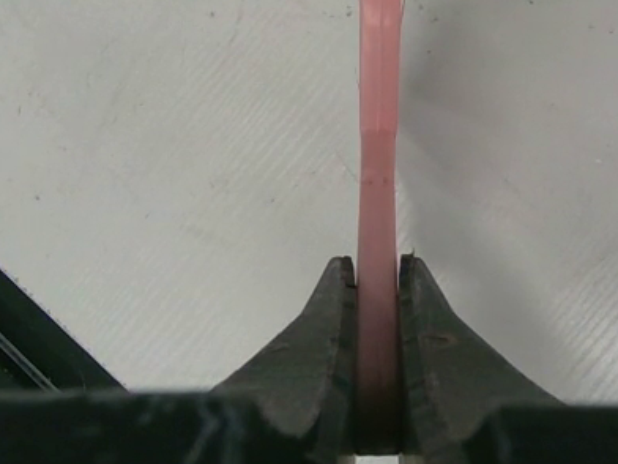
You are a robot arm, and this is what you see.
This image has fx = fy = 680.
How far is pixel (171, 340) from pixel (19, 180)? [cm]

approx. 12.1 cm

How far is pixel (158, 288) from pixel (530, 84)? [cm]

approx. 20.6 cm

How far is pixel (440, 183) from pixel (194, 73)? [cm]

approx. 13.9 cm

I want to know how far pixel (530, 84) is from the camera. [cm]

approx. 30.3 cm

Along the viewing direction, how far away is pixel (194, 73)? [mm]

approx. 352 mm

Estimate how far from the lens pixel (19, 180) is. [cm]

approx. 37.7 cm

